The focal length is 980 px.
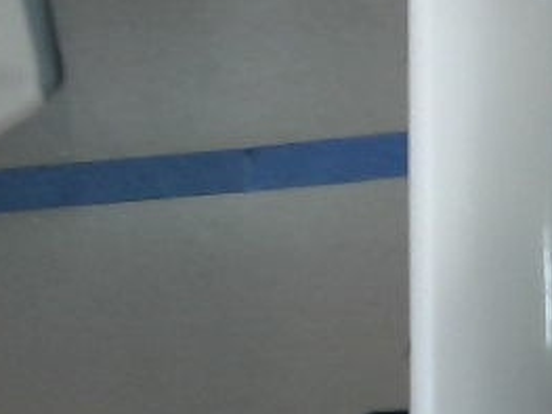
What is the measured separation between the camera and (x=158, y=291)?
22.4 centimetres

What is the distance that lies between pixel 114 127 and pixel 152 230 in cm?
2.4

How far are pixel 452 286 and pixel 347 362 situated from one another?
0.319 ft

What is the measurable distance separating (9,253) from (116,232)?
25 mm

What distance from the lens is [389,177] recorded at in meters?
0.203

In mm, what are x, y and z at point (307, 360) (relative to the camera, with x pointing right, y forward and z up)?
(7, 225, -34)

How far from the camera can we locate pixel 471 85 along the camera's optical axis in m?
0.128

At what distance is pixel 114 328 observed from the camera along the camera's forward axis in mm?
231

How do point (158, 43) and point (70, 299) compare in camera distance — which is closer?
point (158, 43)

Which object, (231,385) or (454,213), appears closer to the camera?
(454,213)

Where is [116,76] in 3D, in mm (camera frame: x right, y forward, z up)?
(-32, 204, 27)

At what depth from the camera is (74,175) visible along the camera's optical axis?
21.6cm

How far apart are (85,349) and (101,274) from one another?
0.021 meters

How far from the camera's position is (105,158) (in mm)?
213

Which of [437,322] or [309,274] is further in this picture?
[309,274]

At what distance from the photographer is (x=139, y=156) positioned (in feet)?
0.692

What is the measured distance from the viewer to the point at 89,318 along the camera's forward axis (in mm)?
231

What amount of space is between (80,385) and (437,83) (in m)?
0.140

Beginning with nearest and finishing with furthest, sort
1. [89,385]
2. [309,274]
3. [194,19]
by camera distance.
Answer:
1. [194,19]
2. [309,274]
3. [89,385]

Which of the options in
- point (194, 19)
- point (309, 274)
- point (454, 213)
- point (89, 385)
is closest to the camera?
point (454, 213)

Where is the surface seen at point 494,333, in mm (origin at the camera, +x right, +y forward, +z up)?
(29, 129, -17)

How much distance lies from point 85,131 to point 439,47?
10.2 cm

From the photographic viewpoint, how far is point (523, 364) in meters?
0.129
